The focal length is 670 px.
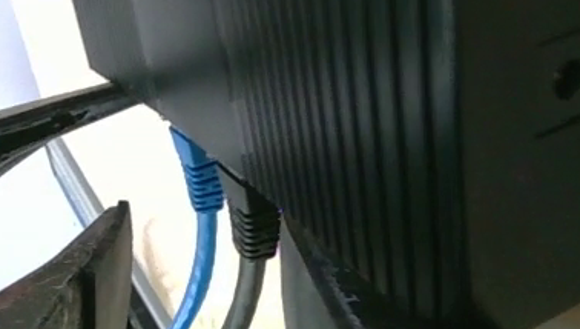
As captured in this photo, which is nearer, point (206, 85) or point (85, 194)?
point (206, 85)

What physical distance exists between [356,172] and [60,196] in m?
0.684

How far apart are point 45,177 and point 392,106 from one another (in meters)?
0.677

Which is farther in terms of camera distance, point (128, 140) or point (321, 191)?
point (128, 140)

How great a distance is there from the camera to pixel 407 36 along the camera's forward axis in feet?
0.203

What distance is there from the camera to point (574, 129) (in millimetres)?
67

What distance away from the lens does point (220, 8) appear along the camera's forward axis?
0.311ft

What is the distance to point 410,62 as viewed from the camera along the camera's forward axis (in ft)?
0.207

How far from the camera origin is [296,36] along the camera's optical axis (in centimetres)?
7.9

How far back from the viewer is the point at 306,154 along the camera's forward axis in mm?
89

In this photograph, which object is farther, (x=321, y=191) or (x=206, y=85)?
(x=206, y=85)

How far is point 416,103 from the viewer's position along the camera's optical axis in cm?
6.5

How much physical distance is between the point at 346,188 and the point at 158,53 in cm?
5.8

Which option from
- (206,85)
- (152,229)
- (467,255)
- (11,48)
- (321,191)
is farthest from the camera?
(11,48)

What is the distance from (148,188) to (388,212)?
0.253 m

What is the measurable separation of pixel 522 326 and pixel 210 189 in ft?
0.355

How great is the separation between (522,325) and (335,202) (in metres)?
0.026

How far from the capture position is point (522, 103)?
0.063 meters

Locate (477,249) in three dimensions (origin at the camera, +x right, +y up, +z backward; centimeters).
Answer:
(1.9, -0.8, -6.9)

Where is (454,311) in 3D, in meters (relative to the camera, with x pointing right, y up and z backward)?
(0.017, -0.016, -0.074)

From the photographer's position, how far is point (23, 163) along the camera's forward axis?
0.666 metres

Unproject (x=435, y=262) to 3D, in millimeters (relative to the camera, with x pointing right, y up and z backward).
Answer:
(15, -10, -73)

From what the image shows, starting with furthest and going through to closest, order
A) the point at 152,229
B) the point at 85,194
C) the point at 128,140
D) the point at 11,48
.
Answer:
the point at 11,48 → the point at 85,194 → the point at 152,229 → the point at 128,140
